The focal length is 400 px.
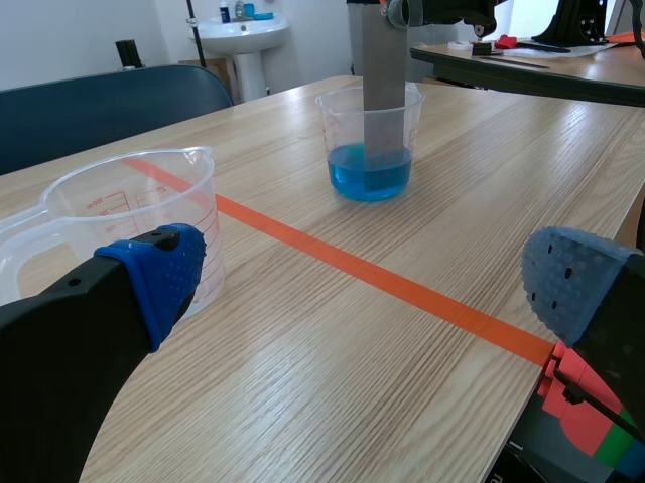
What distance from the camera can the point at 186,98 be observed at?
0.702 m

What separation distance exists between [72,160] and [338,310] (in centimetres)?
47.1

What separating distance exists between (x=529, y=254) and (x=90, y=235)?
193 mm

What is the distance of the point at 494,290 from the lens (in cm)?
25.3

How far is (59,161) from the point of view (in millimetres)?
522

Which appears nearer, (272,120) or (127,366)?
(127,366)

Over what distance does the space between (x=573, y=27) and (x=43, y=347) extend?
5.071 feet

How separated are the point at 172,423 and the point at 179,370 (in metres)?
0.032

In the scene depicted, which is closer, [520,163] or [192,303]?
[192,303]

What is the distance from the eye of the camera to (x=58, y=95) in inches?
23.16

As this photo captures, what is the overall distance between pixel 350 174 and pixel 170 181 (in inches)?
6.17

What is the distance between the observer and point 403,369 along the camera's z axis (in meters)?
0.205

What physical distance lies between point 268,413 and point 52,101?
2.048 feet

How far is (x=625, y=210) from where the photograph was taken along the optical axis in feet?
1.074

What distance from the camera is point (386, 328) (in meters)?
0.231

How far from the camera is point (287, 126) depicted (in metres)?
0.593

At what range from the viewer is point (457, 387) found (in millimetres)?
193

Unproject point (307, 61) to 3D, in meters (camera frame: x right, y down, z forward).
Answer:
(-0.106, -1.101, 2.319)

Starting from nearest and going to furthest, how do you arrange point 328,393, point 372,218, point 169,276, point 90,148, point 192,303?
point 169,276 → point 328,393 → point 192,303 → point 372,218 → point 90,148

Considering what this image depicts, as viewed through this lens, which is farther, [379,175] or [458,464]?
[379,175]

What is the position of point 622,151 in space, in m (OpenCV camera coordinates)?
(0.327, -0.108, 0.433)

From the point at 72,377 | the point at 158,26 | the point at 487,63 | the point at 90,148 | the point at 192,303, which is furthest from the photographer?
the point at 158,26

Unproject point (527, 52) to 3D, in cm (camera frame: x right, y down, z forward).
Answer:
(62.9, -61.3, 122.4)
